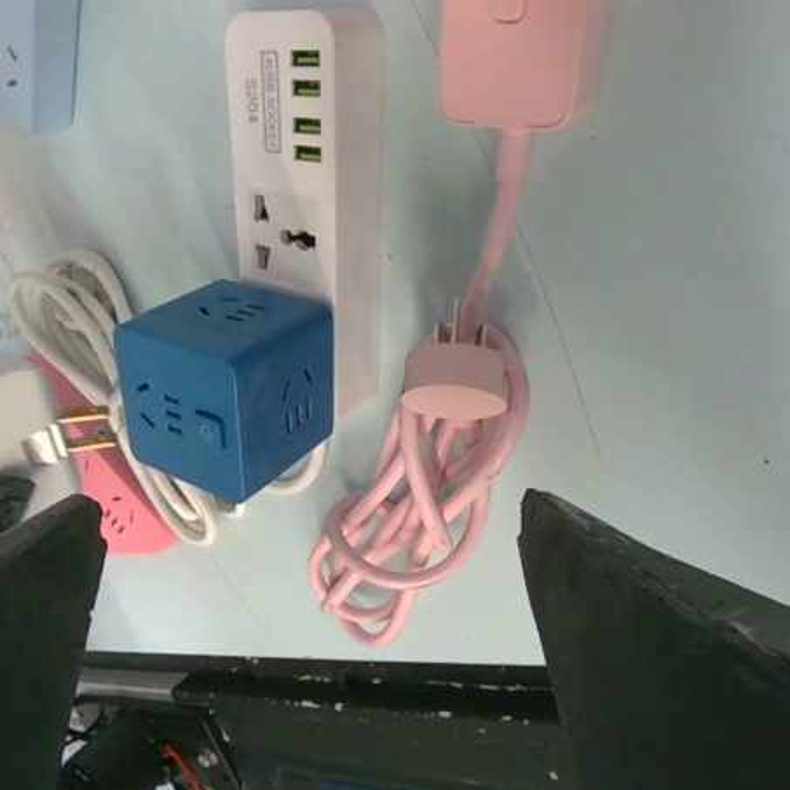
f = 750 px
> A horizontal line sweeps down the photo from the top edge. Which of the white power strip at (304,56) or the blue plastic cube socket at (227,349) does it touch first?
The white power strip.
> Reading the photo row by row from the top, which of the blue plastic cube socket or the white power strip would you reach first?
The white power strip.
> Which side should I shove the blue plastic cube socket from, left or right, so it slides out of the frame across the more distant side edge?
Left.
